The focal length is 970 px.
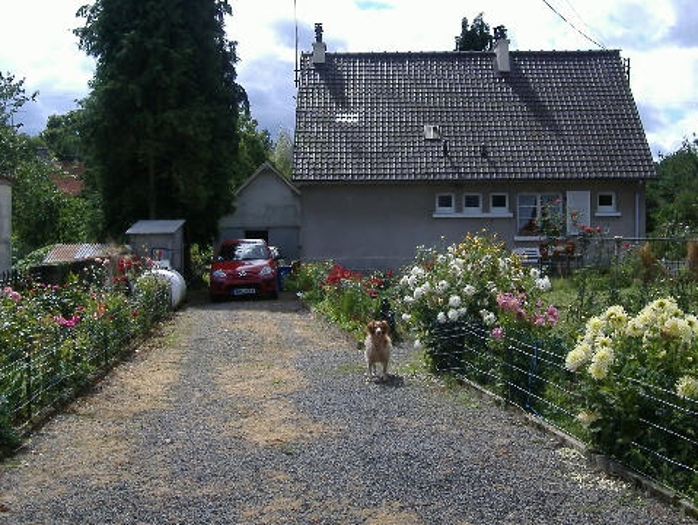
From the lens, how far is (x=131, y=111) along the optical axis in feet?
95.1

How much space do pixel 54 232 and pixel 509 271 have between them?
37.0 m

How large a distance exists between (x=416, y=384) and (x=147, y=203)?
19800 mm

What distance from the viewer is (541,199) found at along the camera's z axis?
2987 centimetres

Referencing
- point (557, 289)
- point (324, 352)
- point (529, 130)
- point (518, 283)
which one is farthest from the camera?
point (529, 130)

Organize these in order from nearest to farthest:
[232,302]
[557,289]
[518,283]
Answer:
1. [518,283]
2. [557,289]
3. [232,302]

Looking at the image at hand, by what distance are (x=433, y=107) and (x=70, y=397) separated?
73.3 feet

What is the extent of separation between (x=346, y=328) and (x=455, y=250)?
3998mm

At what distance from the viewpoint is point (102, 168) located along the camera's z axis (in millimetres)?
29688

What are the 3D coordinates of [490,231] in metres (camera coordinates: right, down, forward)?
(4.35, -0.96, 29.80)

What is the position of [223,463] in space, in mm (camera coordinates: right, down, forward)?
(-1033, 1654, 8130)

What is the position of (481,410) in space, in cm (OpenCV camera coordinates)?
(139, 155, 1016)

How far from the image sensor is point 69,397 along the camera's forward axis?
11052 millimetres

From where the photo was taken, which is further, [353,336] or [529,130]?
[529,130]

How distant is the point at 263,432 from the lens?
933cm

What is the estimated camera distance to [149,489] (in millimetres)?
7375

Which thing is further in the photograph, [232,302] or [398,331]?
[232,302]

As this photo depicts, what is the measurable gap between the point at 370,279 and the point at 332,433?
10594 millimetres

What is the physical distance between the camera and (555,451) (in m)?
8.26

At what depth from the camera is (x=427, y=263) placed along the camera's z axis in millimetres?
16369

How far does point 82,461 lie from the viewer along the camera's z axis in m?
8.34

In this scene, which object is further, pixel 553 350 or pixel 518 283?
pixel 518 283

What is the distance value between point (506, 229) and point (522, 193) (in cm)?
125
